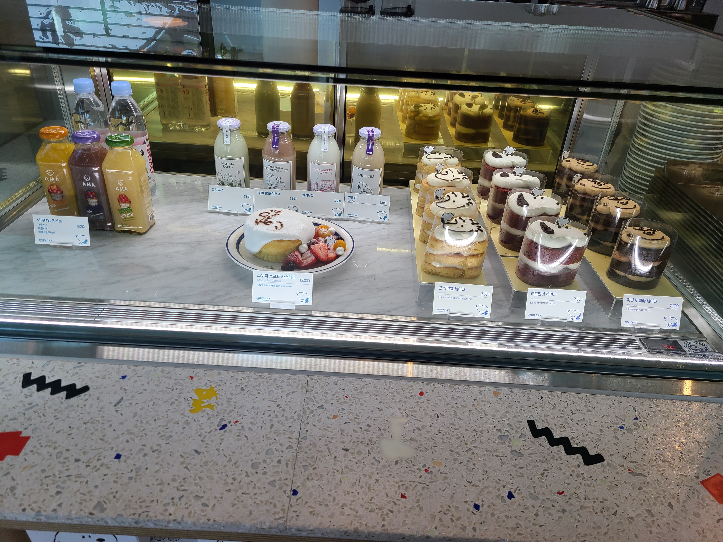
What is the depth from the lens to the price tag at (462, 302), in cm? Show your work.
Opposite edges: (433, 297), (491, 302)
Actual size across the view ≈ 8.3 cm
Size in pixels = √((491 - 433)² + (302 - 297)²) = 58 px
Focal length ≈ 540 px
Depth = focal length × actual size / size in pixels = 540 × 8.3 / 58 = 77.3 cm
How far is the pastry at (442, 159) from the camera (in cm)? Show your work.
Opposite edges: (414, 180), (463, 153)
Actual size across the view ≈ 11.1 cm
Size in pixels = √((463 - 414)² + (180 - 153)²) = 56 px
Depth = focal length × actual size / size in pixels = 540 × 11.1 / 56 = 107.0 cm
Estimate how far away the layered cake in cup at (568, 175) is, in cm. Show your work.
Opposite edges: (582, 158), (563, 198)
Actual size across the view ≈ 8.8 cm
Size in pixels = √((582 - 563)² + (198 - 158)²) = 44 px
Depth = focal length × actual size / size in pixels = 540 × 8.8 / 44 = 108.0 cm
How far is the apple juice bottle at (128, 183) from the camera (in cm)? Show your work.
Opposite edges: (117, 133), (135, 232)
Actual size across the view ≈ 17.5 cm
Size in pixels = √((135 - 117)² + (232 - 133)²) = 101 px
Depth = focal length × actual size / size in pixels = 540 × 17.5 / 101 = 93.6 cm
